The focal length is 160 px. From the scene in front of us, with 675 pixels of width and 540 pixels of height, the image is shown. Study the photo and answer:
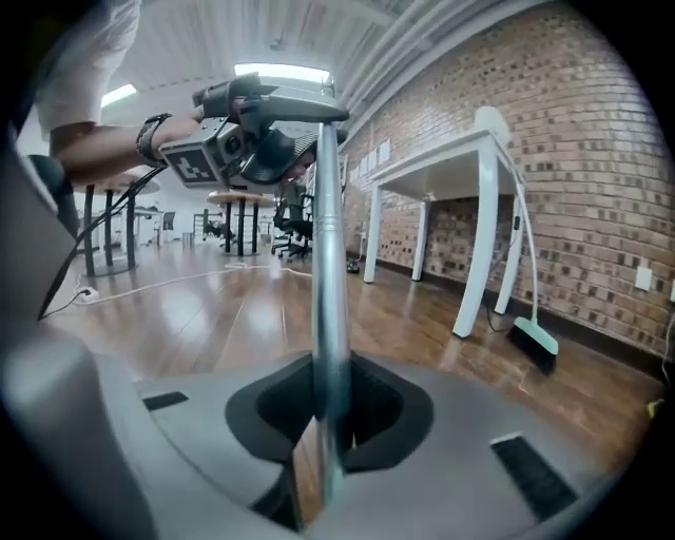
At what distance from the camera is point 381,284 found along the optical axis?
108.4 centimetres

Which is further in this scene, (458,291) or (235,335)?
(458,291)

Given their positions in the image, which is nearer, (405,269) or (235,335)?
(235,335)

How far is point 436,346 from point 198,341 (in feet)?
2.290

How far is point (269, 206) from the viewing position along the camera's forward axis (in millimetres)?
2058

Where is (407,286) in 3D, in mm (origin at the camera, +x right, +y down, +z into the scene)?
(504, 116, 1074)

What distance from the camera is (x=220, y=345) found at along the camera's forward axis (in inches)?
13.49

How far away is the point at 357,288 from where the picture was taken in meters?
0.952

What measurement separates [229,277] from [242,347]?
2.400ft

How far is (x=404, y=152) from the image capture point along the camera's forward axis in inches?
53.13

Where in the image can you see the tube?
(329,244)

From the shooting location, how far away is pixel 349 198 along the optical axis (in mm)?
2540

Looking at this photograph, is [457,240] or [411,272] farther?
[411,272]

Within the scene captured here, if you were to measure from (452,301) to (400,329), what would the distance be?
0.553 metres

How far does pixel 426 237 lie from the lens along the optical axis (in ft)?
3.958

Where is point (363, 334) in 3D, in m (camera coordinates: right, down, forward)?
(0.083, 0.207, 0.480)

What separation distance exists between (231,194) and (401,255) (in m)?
1.943

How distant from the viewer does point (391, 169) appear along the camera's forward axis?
770 millimetres
